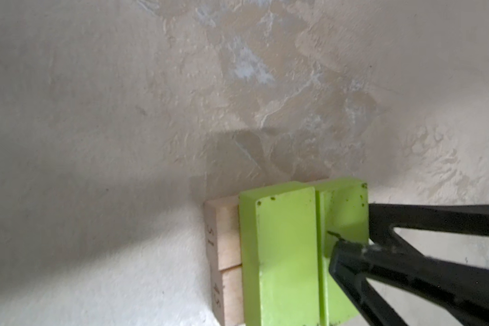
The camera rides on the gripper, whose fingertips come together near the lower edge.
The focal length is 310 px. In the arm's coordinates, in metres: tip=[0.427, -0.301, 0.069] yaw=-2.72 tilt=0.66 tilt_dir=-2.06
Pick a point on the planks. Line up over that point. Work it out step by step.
Planks: at (225, 240)
Spot straight below the gripper: (220, 269)
Gap right in the picture ≈ 0.003 m
Gap up in the picture ≈ 0.011 m
Picture right, in the arm's axes = (cos(yaw), sin(yaw)) = (cos(-2.72), sin(-2.72)) = (-0.912, -0.409)
Picture up, in the arm's axes = (-sin(yaw), cos(yaw)) = (0.409, -0.912)
Move = gap right * picture right + gap up * picture up = 0.003 * (-0.912, -0.409) + 0.011 * (0.409, -0.912) = (0.002, -0.011) m
New position = tip + move = (0.427, -0.301) + (0.002, -0.011) = (0.429, -0.312) m
Distance to move = sqrt(0.002^2 + (-0.011)^2) = 0.011 m
Lined up before moving (within 0.02 m)? 0.011 < 0.02, so yes
